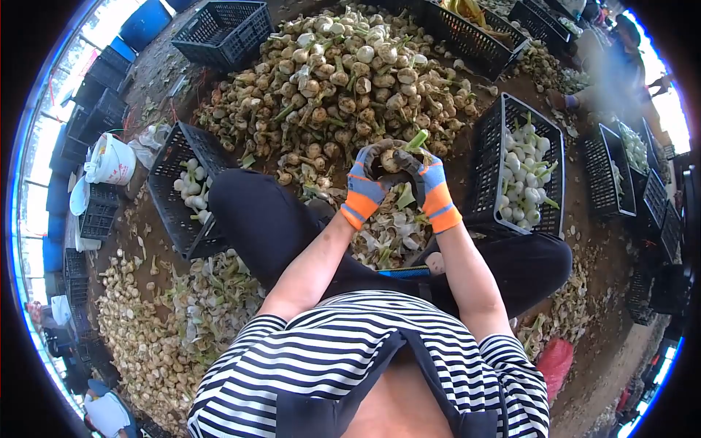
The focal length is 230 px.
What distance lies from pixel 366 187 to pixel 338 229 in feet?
0.279

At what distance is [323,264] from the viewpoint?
0.378m

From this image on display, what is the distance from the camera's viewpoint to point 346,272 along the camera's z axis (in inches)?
18.57

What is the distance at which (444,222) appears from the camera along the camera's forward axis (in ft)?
1.170

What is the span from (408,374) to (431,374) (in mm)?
36

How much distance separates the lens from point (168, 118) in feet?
2.305

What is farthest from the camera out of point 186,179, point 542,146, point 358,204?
point 186,179

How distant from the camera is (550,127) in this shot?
502 millimetres

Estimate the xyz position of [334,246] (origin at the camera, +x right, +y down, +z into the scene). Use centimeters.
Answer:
(-3.9, 3.5, 38.4)

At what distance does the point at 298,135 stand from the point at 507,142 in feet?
2.385

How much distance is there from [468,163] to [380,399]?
0.775 meters

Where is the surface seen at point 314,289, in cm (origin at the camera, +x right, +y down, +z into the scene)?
(-7.4, 10.9, 37.2)

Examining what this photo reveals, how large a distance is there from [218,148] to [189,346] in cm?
82.9

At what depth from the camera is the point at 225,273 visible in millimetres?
712

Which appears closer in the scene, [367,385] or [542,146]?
[367,385]

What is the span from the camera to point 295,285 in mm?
358

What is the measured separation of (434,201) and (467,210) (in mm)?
437

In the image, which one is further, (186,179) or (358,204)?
(186,179)

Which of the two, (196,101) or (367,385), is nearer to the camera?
(367,385)

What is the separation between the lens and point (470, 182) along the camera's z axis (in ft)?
2.336

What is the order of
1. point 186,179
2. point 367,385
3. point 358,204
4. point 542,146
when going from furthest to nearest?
point 186,179
point 542,146
point 358,204
point 367,385

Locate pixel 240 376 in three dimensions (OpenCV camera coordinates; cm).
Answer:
(-10.5, 13.5, 14.7)

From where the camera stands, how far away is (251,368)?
159 millimetres
